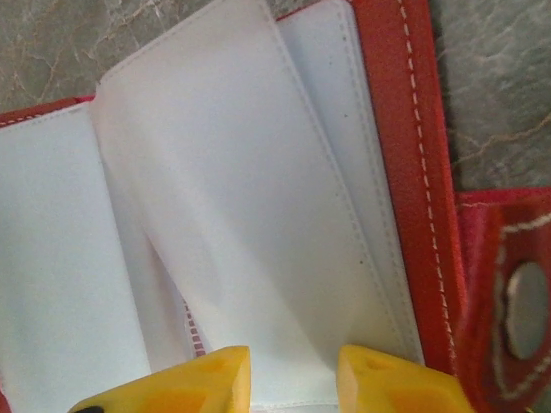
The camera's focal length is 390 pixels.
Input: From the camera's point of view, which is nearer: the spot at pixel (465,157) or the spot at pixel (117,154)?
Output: spot at pixel (465,157)
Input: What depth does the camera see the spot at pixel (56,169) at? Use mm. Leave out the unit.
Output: 114
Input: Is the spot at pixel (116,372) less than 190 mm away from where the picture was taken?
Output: Yes.
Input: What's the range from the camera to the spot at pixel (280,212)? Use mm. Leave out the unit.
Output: 86
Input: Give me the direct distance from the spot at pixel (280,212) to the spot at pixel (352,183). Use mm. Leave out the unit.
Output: 17
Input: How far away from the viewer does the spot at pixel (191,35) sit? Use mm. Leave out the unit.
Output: 87
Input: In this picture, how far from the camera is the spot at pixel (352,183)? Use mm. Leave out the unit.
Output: 78
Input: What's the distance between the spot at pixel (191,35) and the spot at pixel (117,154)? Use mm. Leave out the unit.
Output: 38
